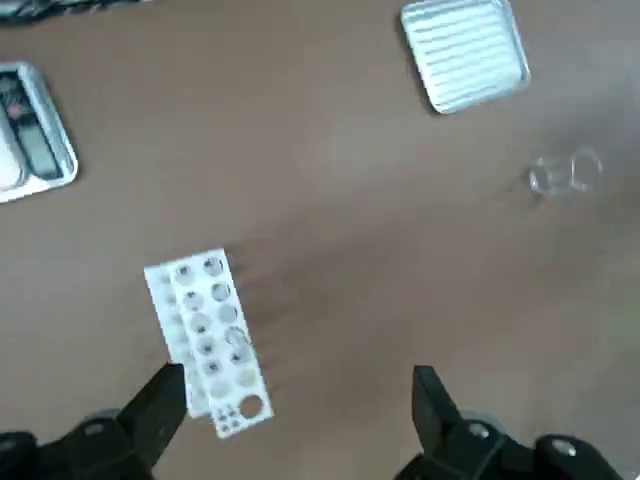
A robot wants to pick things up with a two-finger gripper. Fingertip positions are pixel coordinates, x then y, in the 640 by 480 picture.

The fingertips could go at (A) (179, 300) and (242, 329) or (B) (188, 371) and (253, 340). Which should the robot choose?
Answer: B

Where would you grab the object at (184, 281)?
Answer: [[184, 353], [252, 328]]

